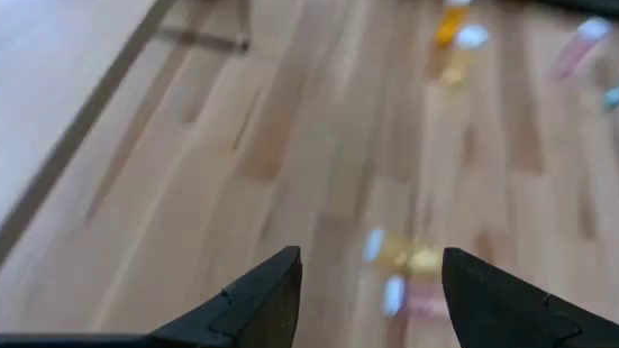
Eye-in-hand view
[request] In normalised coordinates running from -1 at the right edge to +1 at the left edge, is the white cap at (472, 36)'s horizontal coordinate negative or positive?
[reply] negative
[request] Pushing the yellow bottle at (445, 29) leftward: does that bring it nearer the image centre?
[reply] yes
